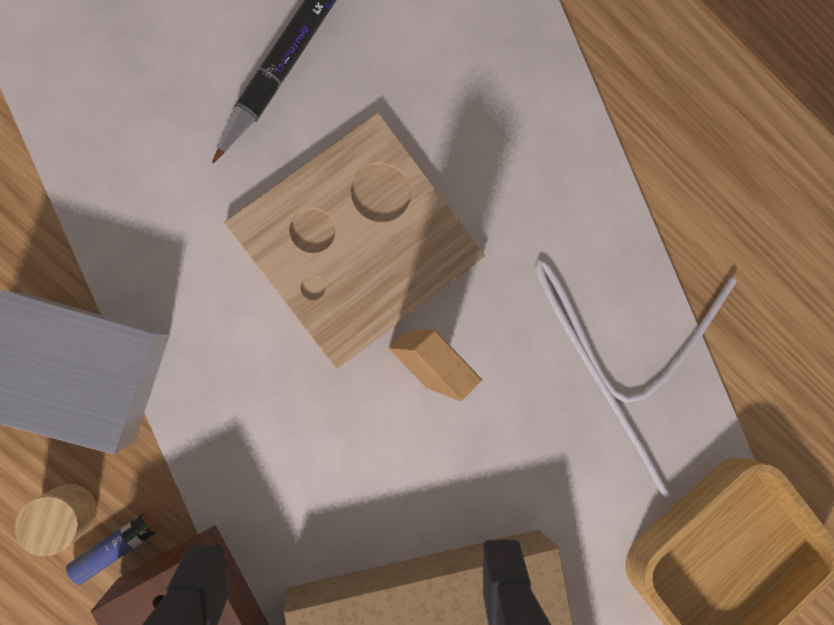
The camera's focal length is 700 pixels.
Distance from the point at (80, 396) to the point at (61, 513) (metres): 0.066 meters
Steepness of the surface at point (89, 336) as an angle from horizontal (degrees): 0 deg
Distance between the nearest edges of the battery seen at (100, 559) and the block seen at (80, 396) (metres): 0.041 meters
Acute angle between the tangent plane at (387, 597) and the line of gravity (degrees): 90 deg
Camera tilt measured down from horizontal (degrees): 81 deg
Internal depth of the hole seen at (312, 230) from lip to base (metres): 0.005 meters
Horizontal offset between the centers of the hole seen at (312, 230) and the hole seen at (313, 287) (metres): 0.035 meters
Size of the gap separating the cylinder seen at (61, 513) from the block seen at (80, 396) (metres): 0.032 meters
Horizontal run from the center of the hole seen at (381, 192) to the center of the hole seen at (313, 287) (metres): 0.073 meters
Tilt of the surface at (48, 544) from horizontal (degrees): 0 deg
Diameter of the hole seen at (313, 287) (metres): 0.015 meters
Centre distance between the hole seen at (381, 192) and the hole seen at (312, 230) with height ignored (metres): 0.049 meters
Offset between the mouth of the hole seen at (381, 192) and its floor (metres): 0.005 meters
